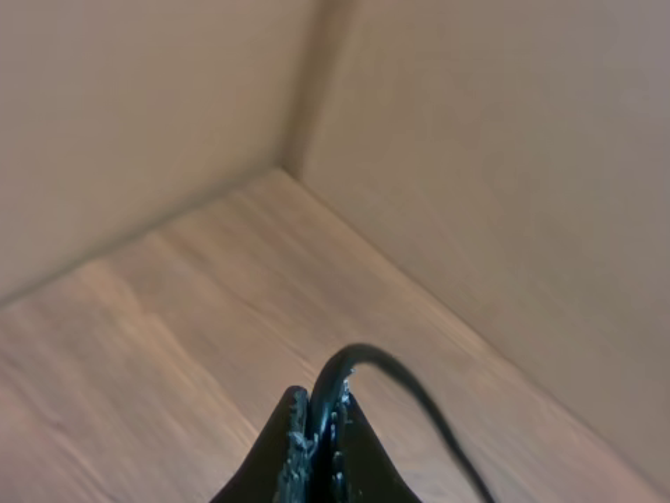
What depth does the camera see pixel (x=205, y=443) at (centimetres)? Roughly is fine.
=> 55 centimetres
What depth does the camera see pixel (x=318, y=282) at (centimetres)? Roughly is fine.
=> 74 centimetres
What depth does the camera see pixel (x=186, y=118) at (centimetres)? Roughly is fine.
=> 65 centimetres
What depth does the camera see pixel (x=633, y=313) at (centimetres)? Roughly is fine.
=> 58 centimetres
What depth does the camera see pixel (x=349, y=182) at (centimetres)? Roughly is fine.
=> 80 centimetres
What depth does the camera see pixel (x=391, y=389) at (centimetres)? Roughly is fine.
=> 66 centimetres
